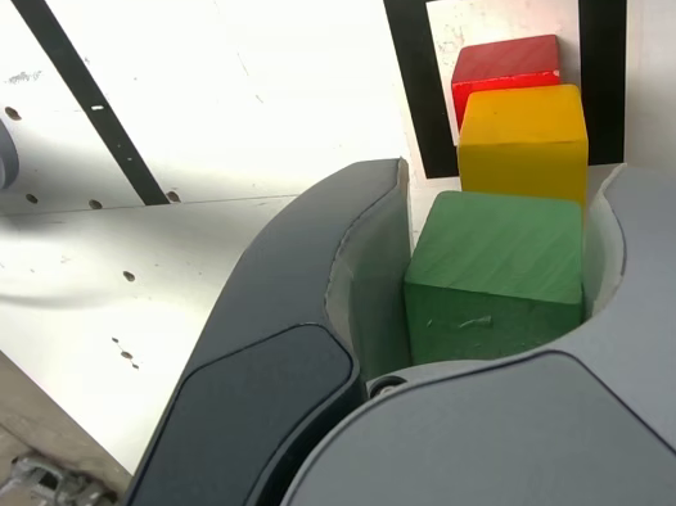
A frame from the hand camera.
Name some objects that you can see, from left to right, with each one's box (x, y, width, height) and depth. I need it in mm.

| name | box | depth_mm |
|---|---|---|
| red wooden block | [451, 35, 109, 95] | 193 |
| yellow wooden block | [458, 85, 131, 122] | 155 |

